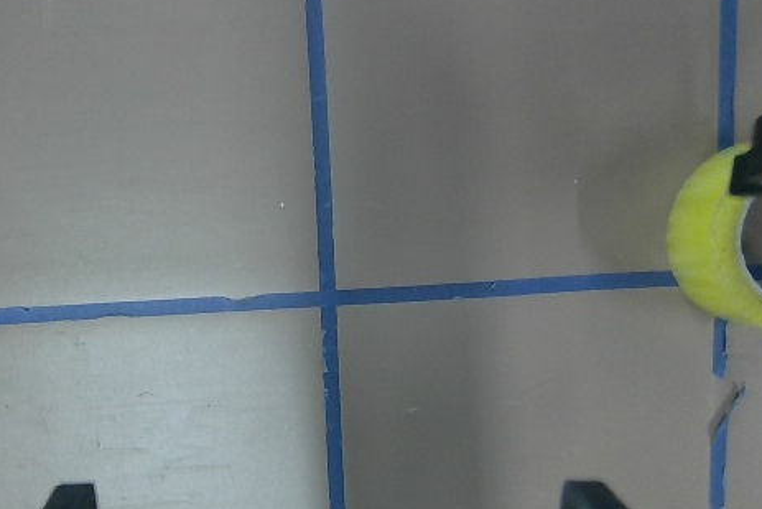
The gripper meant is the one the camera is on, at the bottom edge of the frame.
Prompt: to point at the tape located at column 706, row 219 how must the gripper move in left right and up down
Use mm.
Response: 222 millimeters to the right and 35 millimeters up

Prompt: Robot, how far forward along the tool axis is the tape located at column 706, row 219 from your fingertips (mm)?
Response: about 284 millimeters

